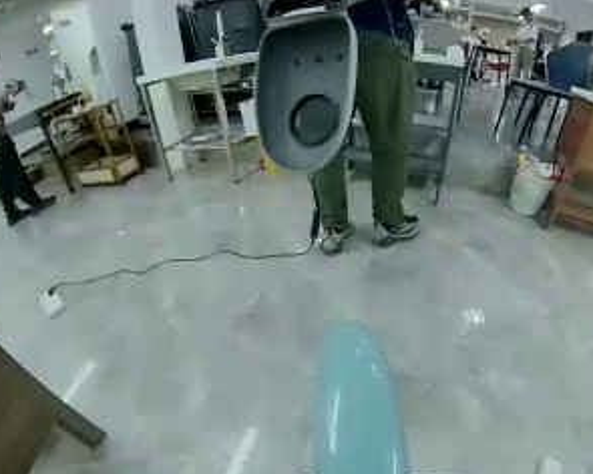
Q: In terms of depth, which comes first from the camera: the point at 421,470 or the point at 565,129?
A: the point at 421,470
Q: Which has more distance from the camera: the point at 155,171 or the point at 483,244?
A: the point at 155,171
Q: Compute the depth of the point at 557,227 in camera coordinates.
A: approximately 4.6 feet
